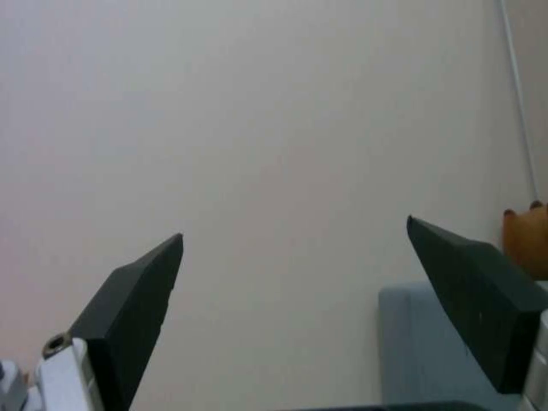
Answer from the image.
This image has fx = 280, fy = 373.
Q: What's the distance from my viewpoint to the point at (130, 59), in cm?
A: 75.0 cm
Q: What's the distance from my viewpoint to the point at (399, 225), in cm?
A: 90.6 cm
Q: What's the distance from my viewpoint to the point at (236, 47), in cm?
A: 84.5 cm
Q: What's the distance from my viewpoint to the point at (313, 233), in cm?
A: 82.1 cm
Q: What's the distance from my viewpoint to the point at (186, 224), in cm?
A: 72.6 cm
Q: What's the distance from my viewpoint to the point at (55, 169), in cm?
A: 66.1 cm
